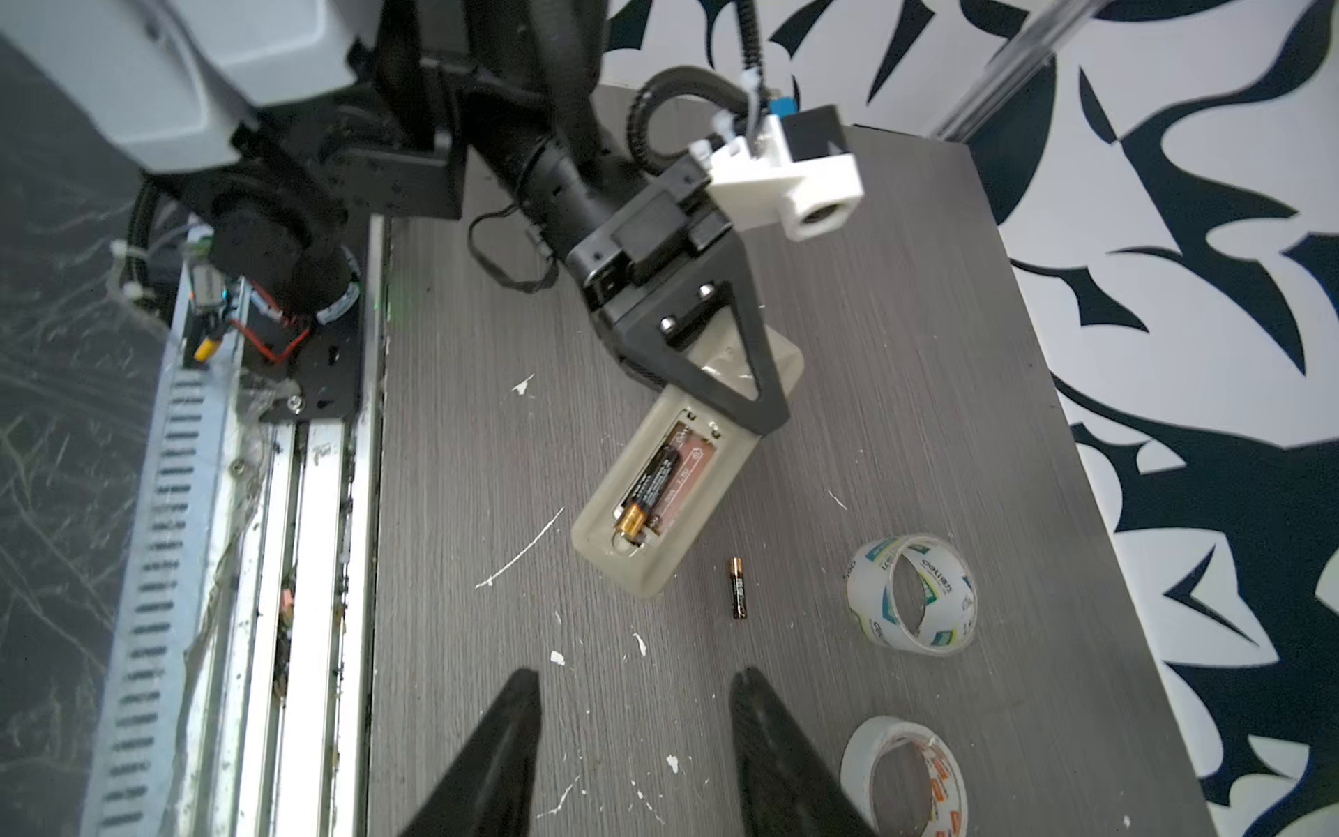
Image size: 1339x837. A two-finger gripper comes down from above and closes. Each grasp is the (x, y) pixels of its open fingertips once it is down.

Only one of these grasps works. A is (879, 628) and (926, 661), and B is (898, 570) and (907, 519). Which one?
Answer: B

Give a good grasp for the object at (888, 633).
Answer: [[893, 534], [911, 655]]

